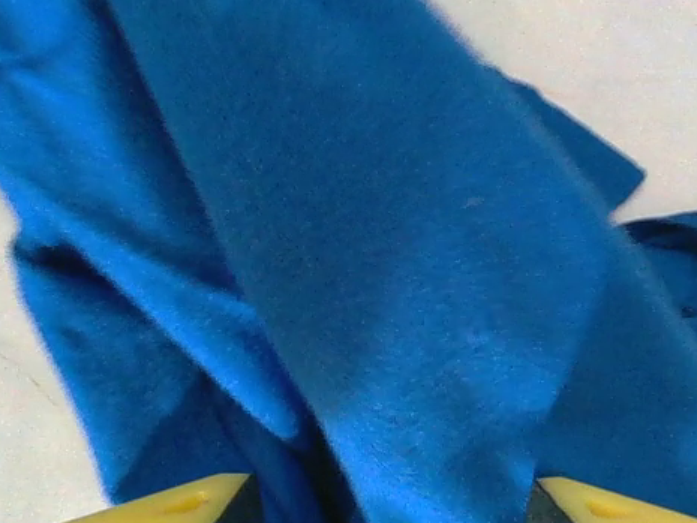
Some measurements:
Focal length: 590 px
**Estimate depth: pixel x=576, y=138.**
Its depth is about 37.6 centimeters.

**What distance is pixel x=661, y=210 from the camera at?**
34.7 centimeters or so.

**Depth reading at pixel x=120, y=517?**
Close to 7.5 centimeters.

**In three-dimensional space, how far apart are pixel x=661, y=210 and pixel x=580, y=517?**
roughly 32.5 centimeters

